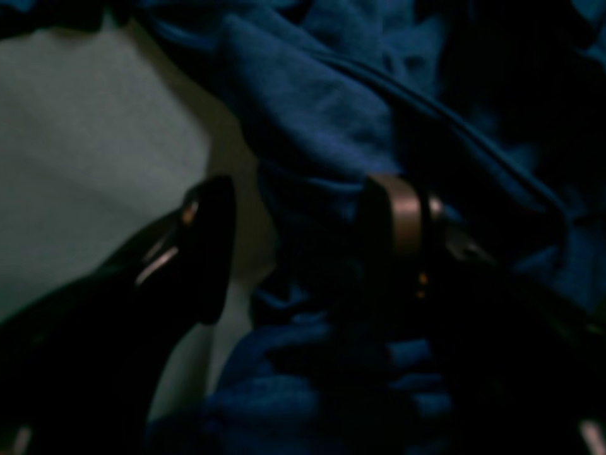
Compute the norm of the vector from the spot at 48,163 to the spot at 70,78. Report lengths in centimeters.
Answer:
4.1 centimeters
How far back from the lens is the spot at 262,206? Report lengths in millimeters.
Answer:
157 millimeters
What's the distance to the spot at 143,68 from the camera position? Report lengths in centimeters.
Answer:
16.2 centimeters
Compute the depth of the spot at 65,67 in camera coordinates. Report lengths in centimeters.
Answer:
15.5 centimeters
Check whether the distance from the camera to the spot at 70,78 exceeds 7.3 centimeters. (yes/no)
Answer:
yes
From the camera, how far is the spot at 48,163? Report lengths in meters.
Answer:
0.144 meters
